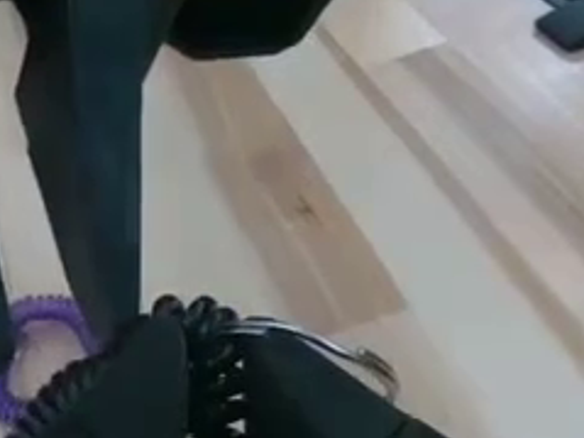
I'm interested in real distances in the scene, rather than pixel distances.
(1) Report the point-to-point distance between the spot at (404, 35) and the spot at (362, 40).
Solution: 1.9 centimetres
(2) Report the depth value at the spot at (365, 404).
Solution: 8.1 centimetres
(3) How far away from the viewer does the spot at (362, 40) sit?
Solution: 39.5 centimetres
